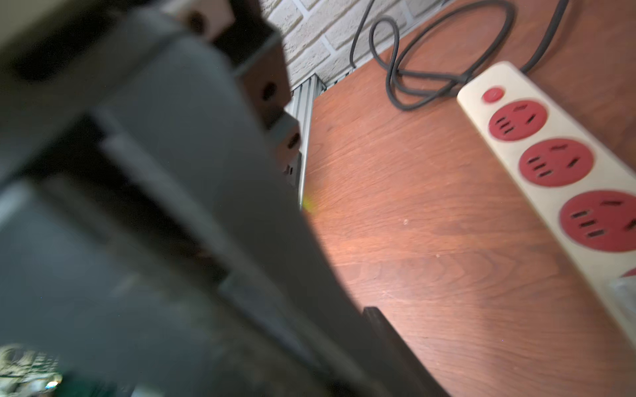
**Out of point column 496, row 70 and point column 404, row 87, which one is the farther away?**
That's point column 404, row 87.

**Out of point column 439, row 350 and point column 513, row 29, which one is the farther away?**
That's point column 513, row 29.

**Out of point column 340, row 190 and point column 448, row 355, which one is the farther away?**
That's point column 340, row 190.

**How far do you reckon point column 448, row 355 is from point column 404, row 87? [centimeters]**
approx 29.1 centimeters

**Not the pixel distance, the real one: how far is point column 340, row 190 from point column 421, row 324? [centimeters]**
Close to 17.9 centimeters.

